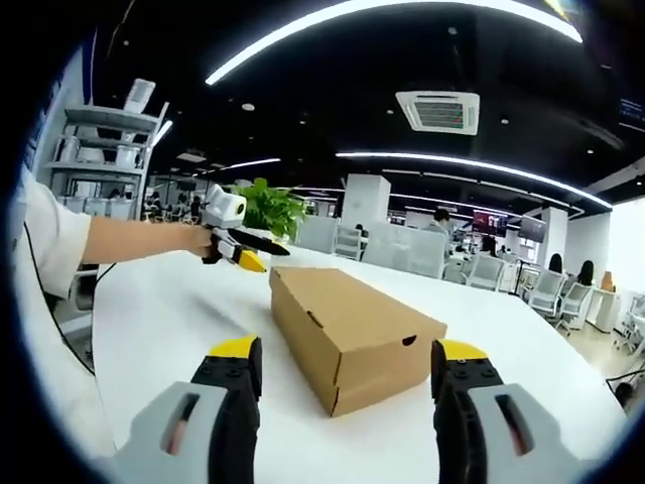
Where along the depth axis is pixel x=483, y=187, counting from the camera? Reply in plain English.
Close to 4.37 meters.
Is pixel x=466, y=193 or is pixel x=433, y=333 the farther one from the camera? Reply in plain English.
That's pixel x=466, y=193.
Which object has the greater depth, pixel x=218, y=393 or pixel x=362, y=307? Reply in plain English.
The farther one is pixel x=362, y=307.
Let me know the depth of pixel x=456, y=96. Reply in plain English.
Close to 1.55 meters.
